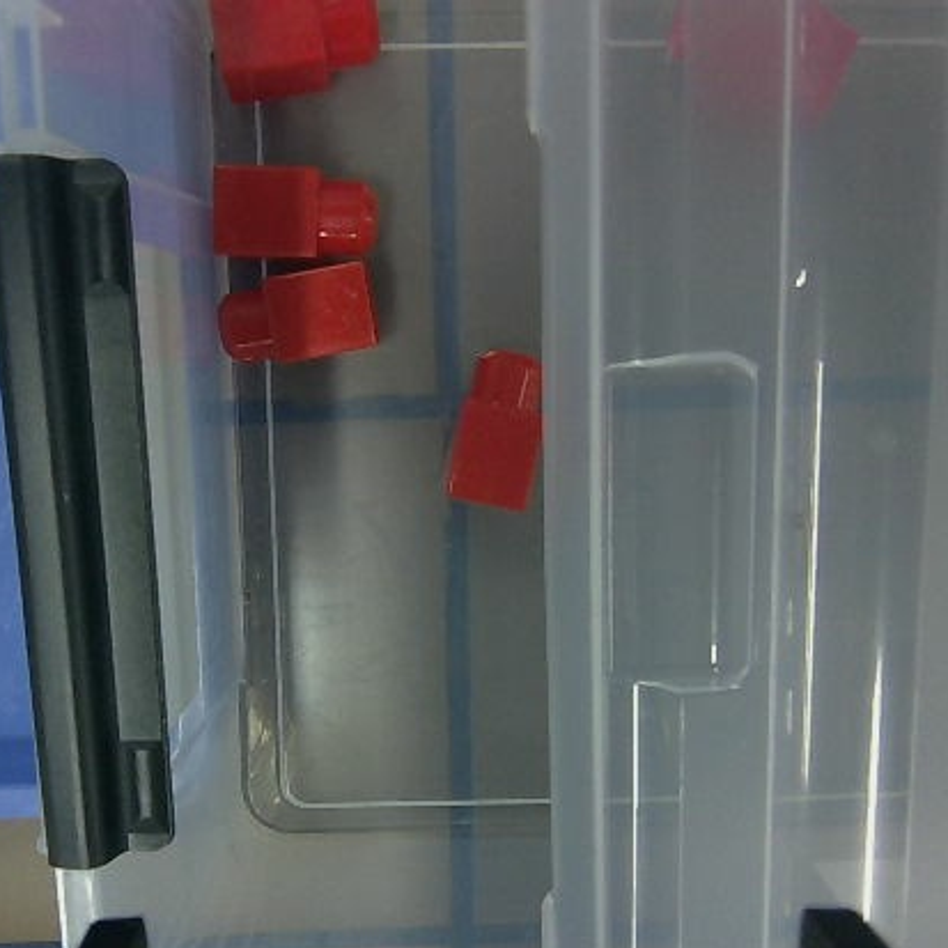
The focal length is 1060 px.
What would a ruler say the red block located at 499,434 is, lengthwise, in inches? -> The actual length of the red block located at 499,434 is close to 2.2 in.
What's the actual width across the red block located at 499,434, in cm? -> The estimated width of the red block located at 499,434 is 3.0 cm.
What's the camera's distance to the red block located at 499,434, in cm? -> Measured from the camera, the red block located at 499,434 is 38.8 cm away.
